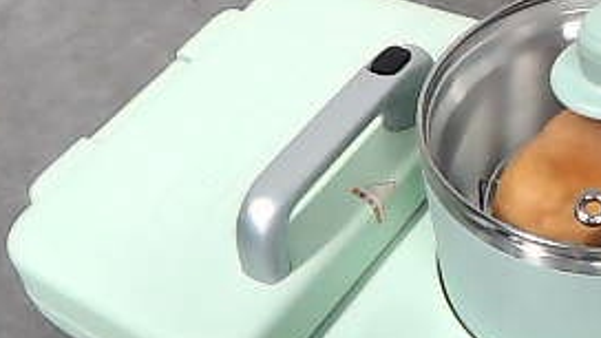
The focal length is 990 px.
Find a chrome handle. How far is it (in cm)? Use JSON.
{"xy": [323, 157], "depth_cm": 44.8}
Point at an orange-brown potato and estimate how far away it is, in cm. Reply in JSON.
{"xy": [588, 177], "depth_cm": 38.9}
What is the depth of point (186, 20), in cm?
74.3
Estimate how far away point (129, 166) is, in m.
0.520
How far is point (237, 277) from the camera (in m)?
0.458
